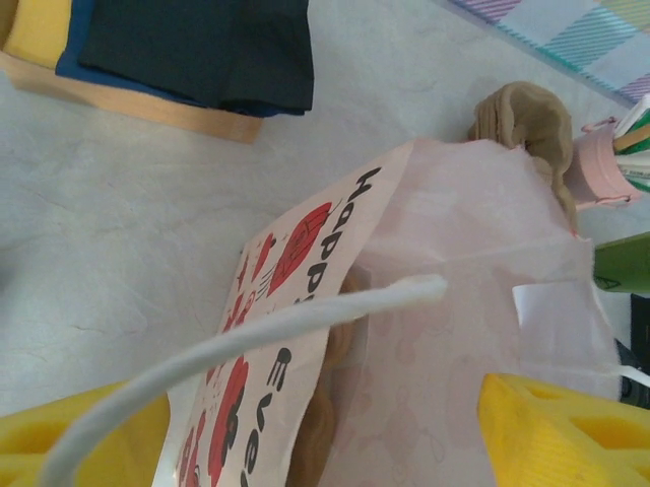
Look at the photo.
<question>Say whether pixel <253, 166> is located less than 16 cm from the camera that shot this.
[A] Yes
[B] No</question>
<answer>[B] No</answer>
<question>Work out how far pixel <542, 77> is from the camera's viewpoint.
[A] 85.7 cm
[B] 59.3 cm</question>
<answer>[B] 59.3 cm</answer>
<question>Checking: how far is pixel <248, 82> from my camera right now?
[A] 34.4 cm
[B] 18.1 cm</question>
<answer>[A] 34.4 cm</answer>
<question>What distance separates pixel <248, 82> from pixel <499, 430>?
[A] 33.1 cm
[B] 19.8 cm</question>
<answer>[A] 33.1 cm</answer>
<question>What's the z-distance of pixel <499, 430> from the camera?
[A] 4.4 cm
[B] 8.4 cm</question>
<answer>[B] 8.4 cm</answer>
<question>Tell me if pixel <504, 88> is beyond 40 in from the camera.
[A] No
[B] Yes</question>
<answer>[A] No</answer>
